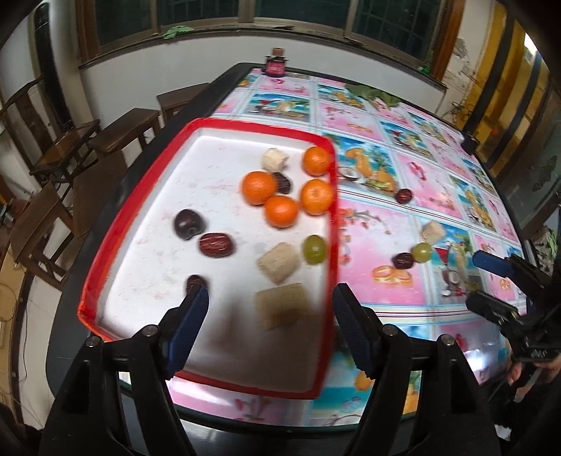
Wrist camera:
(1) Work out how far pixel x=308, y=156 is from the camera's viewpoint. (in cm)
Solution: approx. 24.3 cm
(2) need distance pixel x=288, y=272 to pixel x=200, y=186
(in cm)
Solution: approx. 14.3 cm
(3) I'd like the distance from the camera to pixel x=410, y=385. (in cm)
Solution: approx. 13.0 cm
